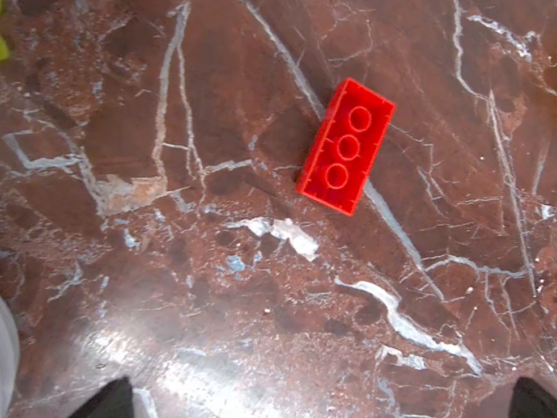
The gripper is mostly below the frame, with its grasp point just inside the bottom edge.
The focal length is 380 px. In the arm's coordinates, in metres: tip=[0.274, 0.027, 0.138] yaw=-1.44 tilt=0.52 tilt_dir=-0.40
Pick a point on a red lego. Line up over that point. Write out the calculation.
Red lego: at (358, 111)
Going straight down, the gripper lands at: (253, 274)
Error right in the picture ~ 0.056 m
Error up in the picture ~ 0.085 m
Picture right, in the arm's axes = (cos(yaw), sin(yaw)) = (cos(-1.44), sin(-1.44)) = (0.130, -0.991)
Picture up, in the arm's axes = (-sin(yaw), cos(yaw)) = (0.991, 0.130)
Move = error right * picture right + error up * picture up = 0.056 * (0.130, -0.991) + 0.085 * (0.991, 0.130) = (0.092, -0.044) m
Target = tip + move = (0.274, 0.027) + (0.092, -0.044) = (0.366, -0.017) m
Distance to move = sqrt(0.092**2 + (-0.044)**2) = 0.102 m
Lined up before the move (within 0.02 m)? 0.102 >= 0.02, so no
